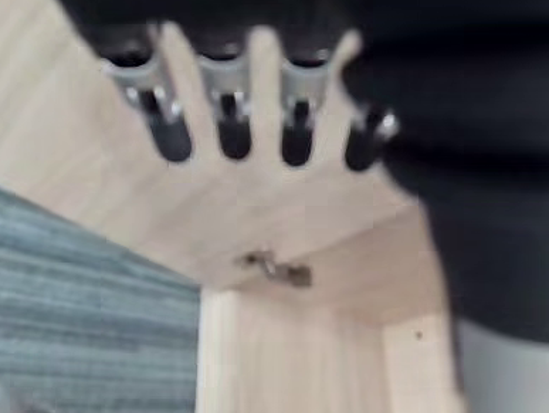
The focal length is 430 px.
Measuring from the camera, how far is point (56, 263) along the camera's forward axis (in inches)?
19.70

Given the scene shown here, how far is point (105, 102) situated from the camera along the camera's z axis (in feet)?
1.061

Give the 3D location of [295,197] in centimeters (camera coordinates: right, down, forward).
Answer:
(1.9, -0.8, 38.3)

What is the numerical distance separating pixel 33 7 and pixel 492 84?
0.297 meters

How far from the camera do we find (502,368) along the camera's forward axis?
6.7 cm

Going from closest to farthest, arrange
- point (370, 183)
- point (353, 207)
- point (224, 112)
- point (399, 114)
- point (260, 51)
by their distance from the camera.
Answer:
1. point (399, 114)
2. point (224, 112)
3. point (260, 51)
4. point (370, 183)
5. point (353, 207)

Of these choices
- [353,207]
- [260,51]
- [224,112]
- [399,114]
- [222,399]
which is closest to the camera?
[399,114]

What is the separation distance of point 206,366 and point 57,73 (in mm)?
391

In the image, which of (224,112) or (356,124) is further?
(224,112)

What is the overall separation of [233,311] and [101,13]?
1.704ft

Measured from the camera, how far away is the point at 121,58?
102 millimetres

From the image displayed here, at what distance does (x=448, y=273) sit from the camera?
0.066 m

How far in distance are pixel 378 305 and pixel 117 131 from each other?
46.4cm

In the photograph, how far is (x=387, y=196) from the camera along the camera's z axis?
36.5 cm

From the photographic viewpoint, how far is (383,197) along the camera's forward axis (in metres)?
0.365

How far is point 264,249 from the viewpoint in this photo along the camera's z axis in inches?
18.51

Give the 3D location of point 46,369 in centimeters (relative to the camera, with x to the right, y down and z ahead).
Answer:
(-24.0, 17.2, 45.2)

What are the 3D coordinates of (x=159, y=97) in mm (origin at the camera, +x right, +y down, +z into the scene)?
(-32, -30, 124)

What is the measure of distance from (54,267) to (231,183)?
258mm

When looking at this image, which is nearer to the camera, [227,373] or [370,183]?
[370,183]

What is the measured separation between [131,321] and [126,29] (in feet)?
1.663

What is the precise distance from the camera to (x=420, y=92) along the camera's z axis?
50mm

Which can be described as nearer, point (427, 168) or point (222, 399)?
point (427, 168)
